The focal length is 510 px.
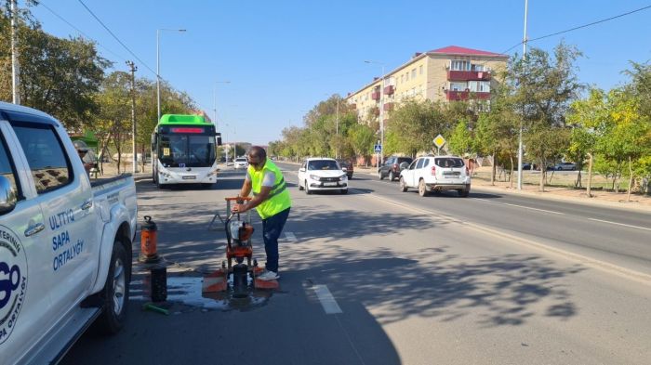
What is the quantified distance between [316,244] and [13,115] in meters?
6.40

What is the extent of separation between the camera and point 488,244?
9227 millimetres

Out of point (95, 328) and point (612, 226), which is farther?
point (612, 226)

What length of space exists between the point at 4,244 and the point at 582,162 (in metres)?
27.9

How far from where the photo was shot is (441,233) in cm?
1052

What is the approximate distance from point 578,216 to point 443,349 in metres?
12.1

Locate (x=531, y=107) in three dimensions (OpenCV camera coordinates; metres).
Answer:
(10.30, -3.77, 25.38)

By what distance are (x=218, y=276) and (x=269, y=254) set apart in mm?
684

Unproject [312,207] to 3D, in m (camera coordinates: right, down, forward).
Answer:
(-0.42, 0.78, 15.82)

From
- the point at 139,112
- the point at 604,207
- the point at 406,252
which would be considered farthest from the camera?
the point at 139,112

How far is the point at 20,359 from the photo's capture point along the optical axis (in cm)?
276

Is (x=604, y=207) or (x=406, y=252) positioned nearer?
(x=406, y=252)

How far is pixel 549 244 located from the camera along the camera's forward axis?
364 inches

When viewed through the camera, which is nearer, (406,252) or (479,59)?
(406,252)

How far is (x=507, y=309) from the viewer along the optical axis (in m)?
5.31

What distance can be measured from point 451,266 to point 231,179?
2765 centimetres

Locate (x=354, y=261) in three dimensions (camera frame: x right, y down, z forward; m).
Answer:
(0.44, 1.20, 7.71)

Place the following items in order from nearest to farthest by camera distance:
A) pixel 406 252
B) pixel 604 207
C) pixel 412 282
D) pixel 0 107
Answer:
pixel 0 107 → pixel 412 282 → pixel 406 252 → pixel 604 207

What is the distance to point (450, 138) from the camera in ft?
120

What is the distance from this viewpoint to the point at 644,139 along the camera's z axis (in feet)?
62.3

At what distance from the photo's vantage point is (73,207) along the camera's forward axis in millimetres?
3664

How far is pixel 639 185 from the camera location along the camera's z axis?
87.6 ft

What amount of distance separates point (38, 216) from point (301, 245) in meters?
6.29
